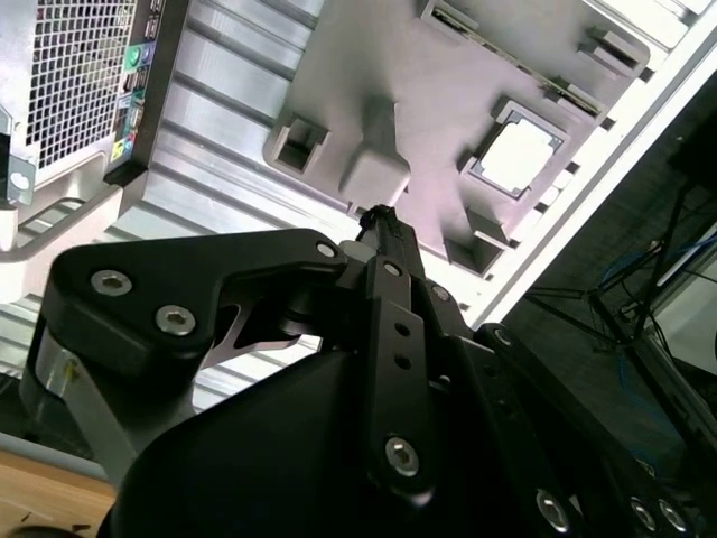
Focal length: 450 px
The spot at (x=659, y=317): less than 290 centimeters from camera? (Y/N)
Y.
Is the cpu at (x=518, y=152) nearer than 10 centimeters to the camera or not? (Y/N)
N.
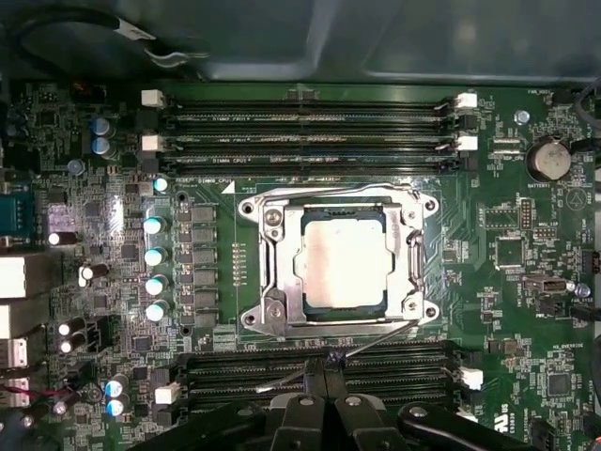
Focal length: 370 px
The socket at (x=340, y=266): less than 10 centimeters from camera? (Y/N)
N.
Is the spot at (x=344, y=24) nearer than 7 centimeters to the camera or not? (Y/N)
N.
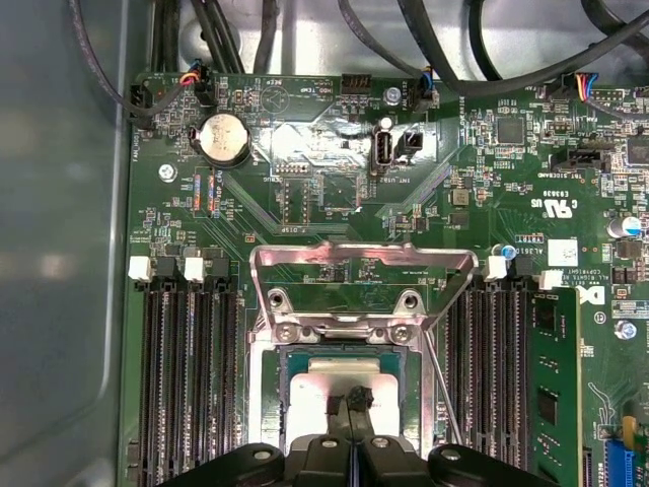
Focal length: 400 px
The cpu at (x=313, y=391): less than 11 centimeters from camera? (Y/N)
N.
Is the round coin battery at (x=222, y=136) nearer than 40 centimeters to the camera or not? (Y/N)
Y.
